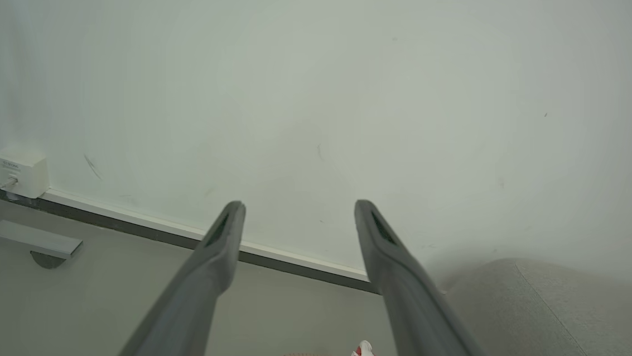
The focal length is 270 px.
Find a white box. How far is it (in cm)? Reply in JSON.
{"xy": [18, 162], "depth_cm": 55.4}
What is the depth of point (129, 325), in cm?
52.7
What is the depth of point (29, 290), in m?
0.52
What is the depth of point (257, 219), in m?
0.68
